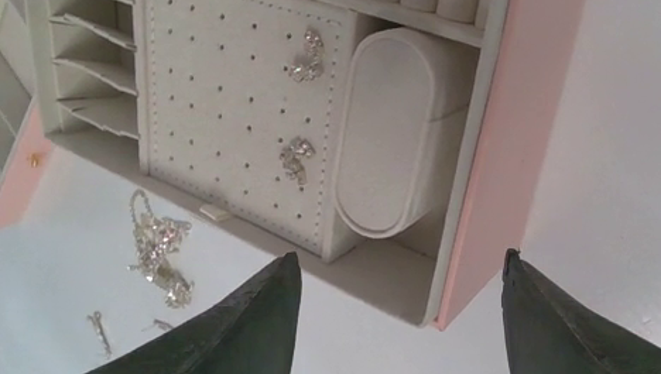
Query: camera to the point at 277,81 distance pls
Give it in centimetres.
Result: 22.8
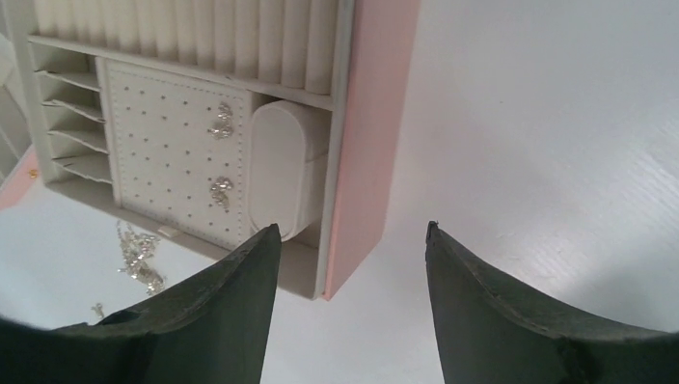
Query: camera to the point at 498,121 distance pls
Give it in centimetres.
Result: 22.5
